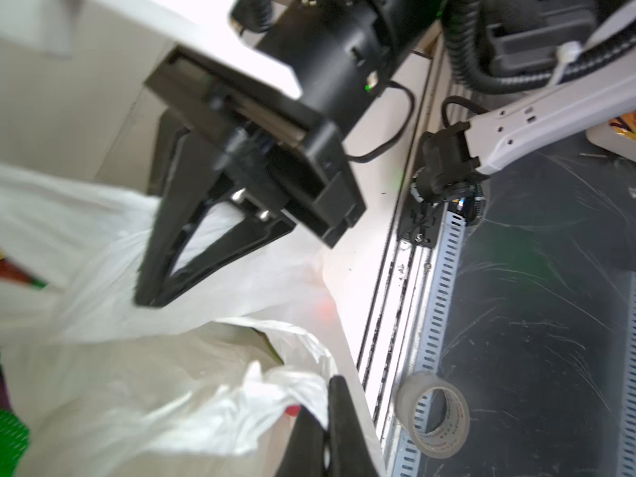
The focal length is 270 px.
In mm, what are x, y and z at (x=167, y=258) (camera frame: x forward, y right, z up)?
(117, -64, -8)

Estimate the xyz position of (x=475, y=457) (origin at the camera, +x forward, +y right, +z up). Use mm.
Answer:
(422, 255, -331)

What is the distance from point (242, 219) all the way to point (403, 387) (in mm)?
407

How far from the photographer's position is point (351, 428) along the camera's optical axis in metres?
0.068

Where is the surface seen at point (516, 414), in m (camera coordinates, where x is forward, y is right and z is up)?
(0.435, 0.333, -0.275)

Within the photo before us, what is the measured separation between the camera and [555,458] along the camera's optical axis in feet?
1.406

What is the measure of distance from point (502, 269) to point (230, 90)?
52.9cm

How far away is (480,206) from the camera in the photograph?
48.4 cm

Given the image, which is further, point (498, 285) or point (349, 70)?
point (498, 285)

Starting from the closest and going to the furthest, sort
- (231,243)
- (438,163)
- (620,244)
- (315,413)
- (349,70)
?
(315,413)
(349,70)
(231,243)
(438,163)
(620,244)

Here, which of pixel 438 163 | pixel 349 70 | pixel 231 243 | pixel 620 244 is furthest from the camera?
pixel 620 244

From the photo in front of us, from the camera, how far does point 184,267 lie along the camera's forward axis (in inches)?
5.26

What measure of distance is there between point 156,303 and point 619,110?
403 millimetres

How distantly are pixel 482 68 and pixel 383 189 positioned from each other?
354 millimetres

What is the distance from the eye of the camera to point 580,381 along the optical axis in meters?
0.448

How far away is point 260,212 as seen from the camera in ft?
0.431

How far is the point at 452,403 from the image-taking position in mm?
411

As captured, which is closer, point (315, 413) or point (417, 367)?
point (315, 413)

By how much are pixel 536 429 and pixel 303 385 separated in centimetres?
55.9

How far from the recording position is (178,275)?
13.1 cm

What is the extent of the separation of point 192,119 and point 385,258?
40.6cm

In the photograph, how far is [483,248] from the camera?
0.475 metres

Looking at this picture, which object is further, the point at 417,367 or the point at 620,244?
the point at 620,244
